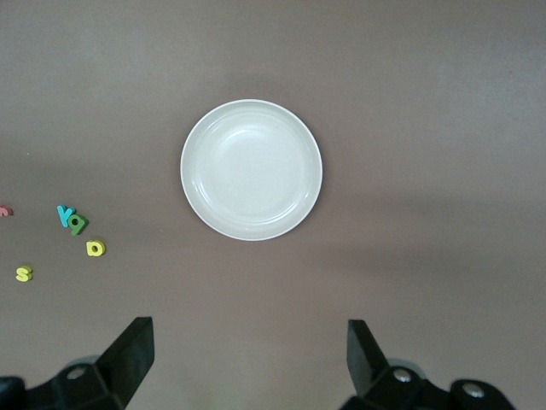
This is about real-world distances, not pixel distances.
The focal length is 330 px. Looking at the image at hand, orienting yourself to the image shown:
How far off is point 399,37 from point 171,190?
1.256 ft

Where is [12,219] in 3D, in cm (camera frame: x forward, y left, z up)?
(52.3, 42.0, -2.2)

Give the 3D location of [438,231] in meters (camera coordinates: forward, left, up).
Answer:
(0.494, -0.246, -0.038)

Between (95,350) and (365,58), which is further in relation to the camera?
(95,350)

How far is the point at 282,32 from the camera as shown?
0.435 m

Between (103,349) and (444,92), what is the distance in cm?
68.8

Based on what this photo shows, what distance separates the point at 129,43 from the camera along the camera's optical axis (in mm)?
447

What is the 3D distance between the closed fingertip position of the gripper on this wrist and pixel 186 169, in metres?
0.343

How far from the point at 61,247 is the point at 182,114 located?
0.298 meters

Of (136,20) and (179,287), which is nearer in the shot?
(136,20)

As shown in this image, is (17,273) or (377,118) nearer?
(377,118)

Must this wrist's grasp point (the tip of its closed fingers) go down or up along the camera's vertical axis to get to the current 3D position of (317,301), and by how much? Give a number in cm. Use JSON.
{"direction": "down", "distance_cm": 9.5}

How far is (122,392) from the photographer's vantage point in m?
0.120

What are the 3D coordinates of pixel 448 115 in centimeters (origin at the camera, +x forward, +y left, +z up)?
(45.2, -23.9, 12.5)

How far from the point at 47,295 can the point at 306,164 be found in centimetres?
49.0

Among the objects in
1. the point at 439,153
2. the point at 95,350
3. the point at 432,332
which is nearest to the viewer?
the point at 439,153

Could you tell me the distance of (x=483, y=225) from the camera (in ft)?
1.602

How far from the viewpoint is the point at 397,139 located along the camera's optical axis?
1.521ft

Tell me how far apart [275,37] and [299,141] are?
14.0 cm

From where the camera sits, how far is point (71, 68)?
45.9 centimetres

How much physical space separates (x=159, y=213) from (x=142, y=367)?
0.396 meters

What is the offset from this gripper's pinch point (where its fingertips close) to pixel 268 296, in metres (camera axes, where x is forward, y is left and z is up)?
(0.373, 0.000, -0.087)

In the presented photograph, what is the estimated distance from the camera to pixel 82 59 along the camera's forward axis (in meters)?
0.456

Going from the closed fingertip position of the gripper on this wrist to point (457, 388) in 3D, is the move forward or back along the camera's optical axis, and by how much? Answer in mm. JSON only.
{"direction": "back", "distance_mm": 66}

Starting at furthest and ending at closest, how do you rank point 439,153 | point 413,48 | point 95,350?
point 95,350
point 439,153
point 413,48

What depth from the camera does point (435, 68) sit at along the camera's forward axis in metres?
0.438

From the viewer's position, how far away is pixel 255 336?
55.8 cm
